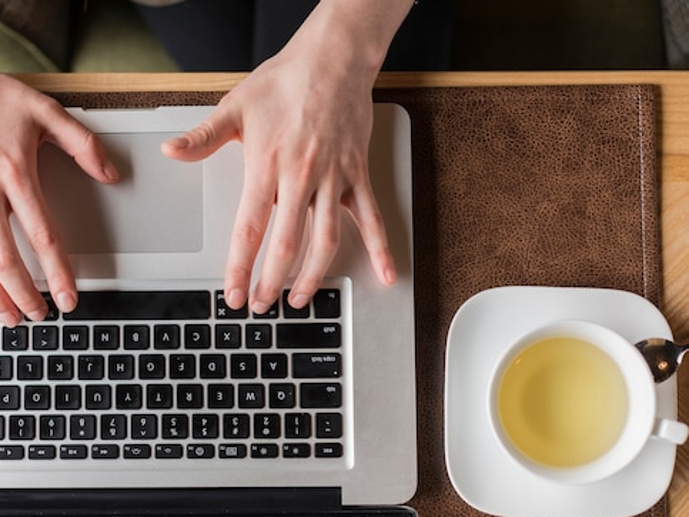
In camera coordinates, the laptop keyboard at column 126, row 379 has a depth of 83.7 cm.
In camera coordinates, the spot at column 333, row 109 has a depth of 83.5 cm.
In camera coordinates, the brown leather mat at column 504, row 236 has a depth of 86.2 cm.
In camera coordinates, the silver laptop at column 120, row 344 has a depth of 83.8 cm.
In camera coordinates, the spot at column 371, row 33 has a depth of 85.1 cm.
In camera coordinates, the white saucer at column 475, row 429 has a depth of 84.4 cm.
